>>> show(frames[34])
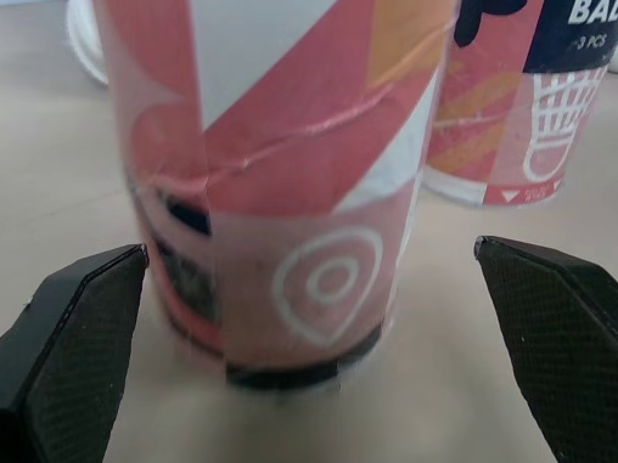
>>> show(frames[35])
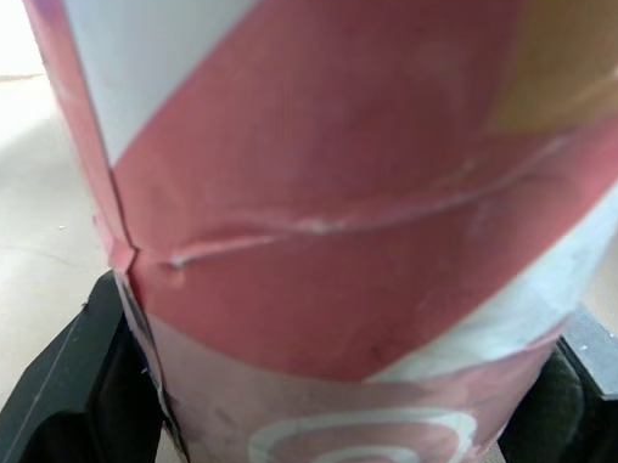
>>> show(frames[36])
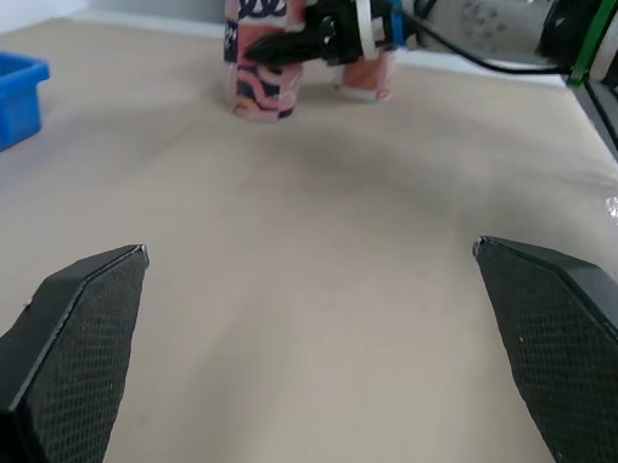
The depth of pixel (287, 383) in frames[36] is 0.213 m.
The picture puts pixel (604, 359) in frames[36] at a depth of 0.066 m.
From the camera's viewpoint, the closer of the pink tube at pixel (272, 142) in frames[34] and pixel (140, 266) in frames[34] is the pink tube at pixel (272, 142) in frames[34].
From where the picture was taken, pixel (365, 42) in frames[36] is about 0.393 m away.
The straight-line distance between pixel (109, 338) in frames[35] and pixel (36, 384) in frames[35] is 0.011 m.
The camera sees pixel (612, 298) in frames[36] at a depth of 0.071 m.
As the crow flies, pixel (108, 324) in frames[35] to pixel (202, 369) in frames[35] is 0.020 m.
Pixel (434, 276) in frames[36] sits 0.283 m from the camera.
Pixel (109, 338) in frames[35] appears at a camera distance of 0.066 m.
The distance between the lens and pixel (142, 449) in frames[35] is 0.072 m.
